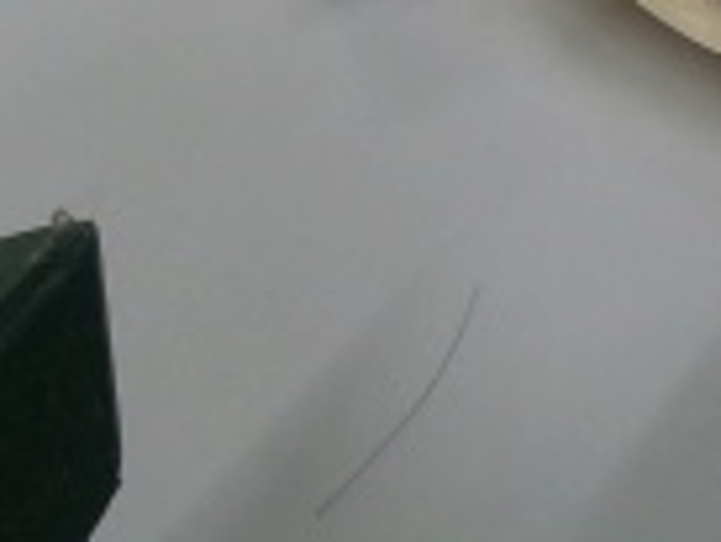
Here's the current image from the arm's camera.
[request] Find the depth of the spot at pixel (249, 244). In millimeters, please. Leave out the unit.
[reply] 139
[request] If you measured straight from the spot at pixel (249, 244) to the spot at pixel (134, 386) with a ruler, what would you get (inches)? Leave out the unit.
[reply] 0.8
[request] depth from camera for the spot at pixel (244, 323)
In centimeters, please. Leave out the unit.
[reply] 13.5
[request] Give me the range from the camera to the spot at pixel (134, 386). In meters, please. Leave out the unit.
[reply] 0.133
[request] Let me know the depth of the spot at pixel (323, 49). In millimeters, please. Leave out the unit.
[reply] 150
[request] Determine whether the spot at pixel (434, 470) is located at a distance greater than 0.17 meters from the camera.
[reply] no
